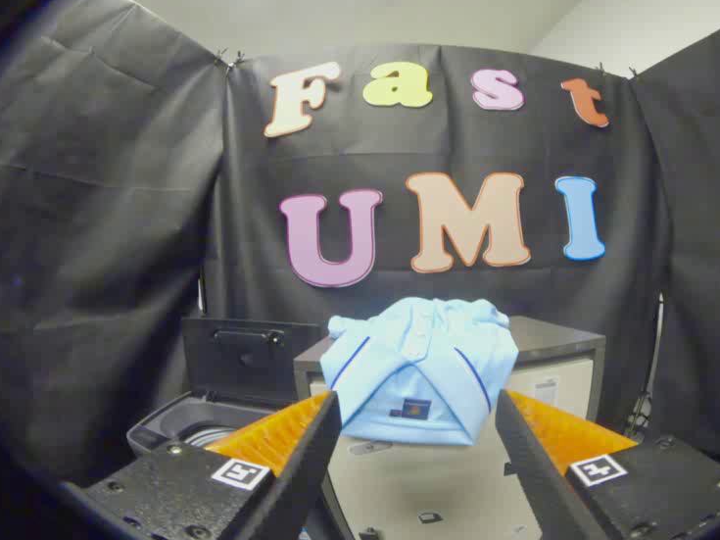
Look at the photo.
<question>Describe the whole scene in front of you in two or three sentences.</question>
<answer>Two gripper fingers with orange pads are in front of me, with a light blue collared garment between them. Behind it are a pale cabinet with a grey top and a dark container with its lid open. Black curtains hang at the back, decorated with colourful letters spelling "Fast UMI".</answer>
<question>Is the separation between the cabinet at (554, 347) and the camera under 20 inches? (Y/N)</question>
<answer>Y</answer>
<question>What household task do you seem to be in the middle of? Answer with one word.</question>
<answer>Laundry</answer>
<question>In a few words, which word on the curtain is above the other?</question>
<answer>"Fast" is above "UMI"</answer>
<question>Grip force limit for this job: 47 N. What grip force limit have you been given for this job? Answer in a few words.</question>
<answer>47 N</answer>
